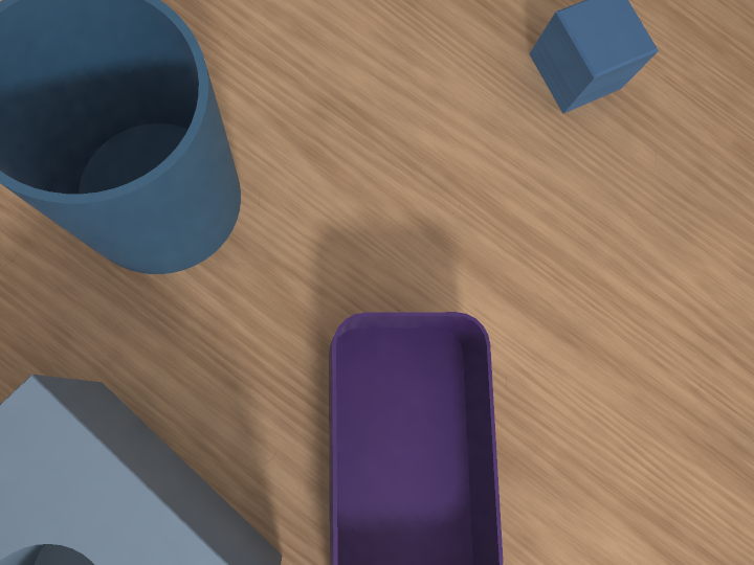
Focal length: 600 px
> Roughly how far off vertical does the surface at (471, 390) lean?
0 degrees.
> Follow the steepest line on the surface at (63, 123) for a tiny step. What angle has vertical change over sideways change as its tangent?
90 degrees.
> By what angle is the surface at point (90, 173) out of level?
1 degree.
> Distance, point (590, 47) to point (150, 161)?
241mm.
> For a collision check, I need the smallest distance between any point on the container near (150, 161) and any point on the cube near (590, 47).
188mm.
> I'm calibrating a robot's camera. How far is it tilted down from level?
77 degrees.
